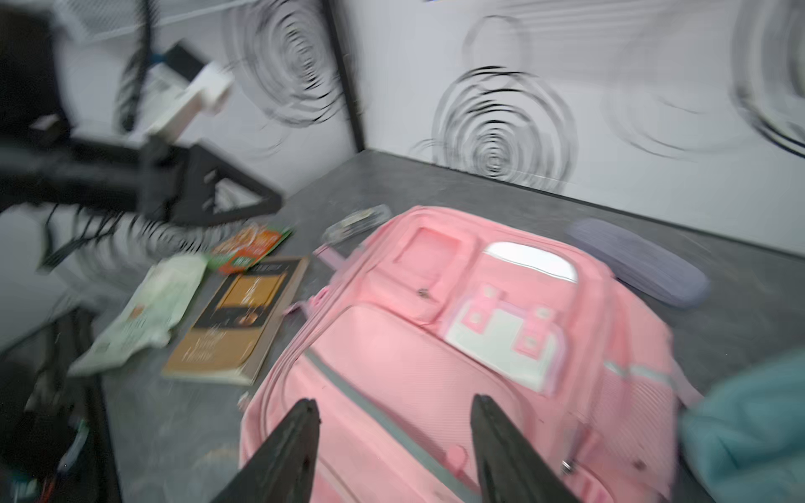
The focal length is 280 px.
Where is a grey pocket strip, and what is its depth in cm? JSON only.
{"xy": [395, 432], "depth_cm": 24.3}
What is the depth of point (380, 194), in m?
0.65
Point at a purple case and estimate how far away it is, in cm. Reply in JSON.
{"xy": [644, 264], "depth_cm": 35.3}
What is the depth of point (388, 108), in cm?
77.4
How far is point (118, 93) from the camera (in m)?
0.49
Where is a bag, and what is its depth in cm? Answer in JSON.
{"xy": [462, 306], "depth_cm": 32.7}
